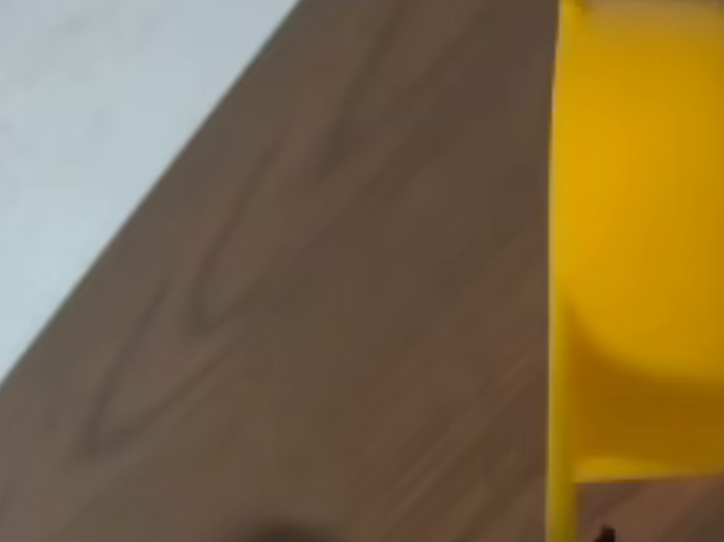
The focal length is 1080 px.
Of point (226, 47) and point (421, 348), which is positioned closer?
point (421, 348)

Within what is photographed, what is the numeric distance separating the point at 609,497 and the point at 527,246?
9.8 centimetres

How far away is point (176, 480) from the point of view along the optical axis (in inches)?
19.17

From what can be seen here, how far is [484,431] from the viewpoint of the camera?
0.355m

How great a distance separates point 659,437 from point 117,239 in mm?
532

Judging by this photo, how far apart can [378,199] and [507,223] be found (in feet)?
0.255

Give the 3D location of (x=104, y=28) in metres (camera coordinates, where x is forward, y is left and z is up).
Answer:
(0.527, 0.117, 0.113)

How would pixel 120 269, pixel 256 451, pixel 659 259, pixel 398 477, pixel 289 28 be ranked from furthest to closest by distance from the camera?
pixel 120 269, pixel 289 28, pixel 256 451, pixel 398 477, pixel 659 259

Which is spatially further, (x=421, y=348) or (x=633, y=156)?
(x=421, y=348)

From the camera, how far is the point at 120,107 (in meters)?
0.557

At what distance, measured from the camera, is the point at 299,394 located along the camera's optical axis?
0.441 m

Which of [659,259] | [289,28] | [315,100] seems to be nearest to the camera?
[659,259]

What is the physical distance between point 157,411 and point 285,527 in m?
0.124

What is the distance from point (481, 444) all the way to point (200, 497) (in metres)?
0.161

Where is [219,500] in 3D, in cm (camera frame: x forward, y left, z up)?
(45.6, 5.6, -9.4)

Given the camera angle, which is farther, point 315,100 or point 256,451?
point 315,100

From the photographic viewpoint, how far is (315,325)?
447mm

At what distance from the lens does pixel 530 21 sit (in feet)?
1.336

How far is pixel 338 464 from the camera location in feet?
1.332

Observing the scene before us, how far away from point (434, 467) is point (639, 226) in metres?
0.280

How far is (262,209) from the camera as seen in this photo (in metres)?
0.507

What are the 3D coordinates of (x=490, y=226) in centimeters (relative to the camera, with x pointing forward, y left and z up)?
(38.7, -4.8, 1.6)

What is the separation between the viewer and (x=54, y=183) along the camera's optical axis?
22.64 inches
